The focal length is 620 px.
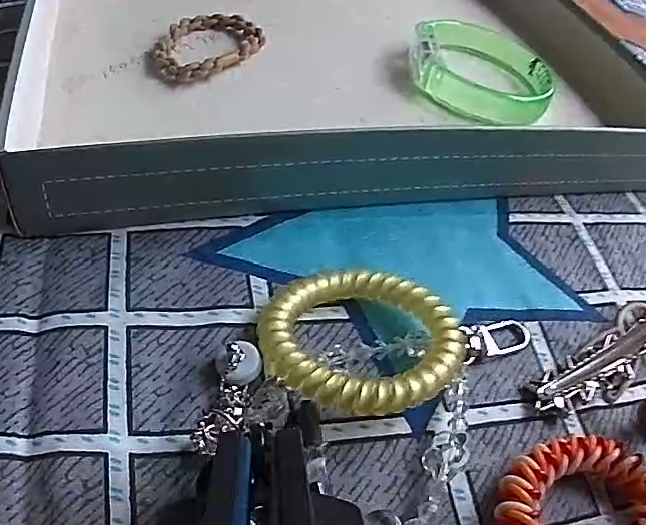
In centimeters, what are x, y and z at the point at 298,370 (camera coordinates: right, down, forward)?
(-0.6, 2.7, 15.6)

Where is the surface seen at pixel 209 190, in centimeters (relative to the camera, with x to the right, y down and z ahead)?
(-3.5, -2.2, 19.0)

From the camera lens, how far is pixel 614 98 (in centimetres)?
29.4

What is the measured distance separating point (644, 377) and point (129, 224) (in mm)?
177

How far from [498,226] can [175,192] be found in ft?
0.38

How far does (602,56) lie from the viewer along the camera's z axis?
0.30m

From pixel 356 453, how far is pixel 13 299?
0.357 feet

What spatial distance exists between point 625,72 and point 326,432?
0.827 ft

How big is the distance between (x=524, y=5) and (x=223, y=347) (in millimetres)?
307

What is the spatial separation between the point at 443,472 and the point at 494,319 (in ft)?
0.19

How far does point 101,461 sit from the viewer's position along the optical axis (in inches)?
5.48

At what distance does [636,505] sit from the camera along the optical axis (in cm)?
14.6

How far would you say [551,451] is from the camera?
0.15 meters

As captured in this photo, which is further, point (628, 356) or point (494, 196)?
point (494, 196)

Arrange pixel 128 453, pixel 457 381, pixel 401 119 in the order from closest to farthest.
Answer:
pixel 128 453, pixel 457 381, pixel 401 119

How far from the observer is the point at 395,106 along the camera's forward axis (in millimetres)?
260

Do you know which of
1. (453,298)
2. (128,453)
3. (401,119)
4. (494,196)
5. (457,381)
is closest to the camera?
(128,453)

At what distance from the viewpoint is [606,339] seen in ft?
0.61

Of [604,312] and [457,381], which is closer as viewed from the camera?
[457,381]

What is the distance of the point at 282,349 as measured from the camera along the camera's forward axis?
16.0 centimetres

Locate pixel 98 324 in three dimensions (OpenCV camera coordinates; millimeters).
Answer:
(-63, 17, 166)

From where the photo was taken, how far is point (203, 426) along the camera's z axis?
0.15 meters

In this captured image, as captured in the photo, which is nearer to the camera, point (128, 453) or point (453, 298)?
point (128, 453)
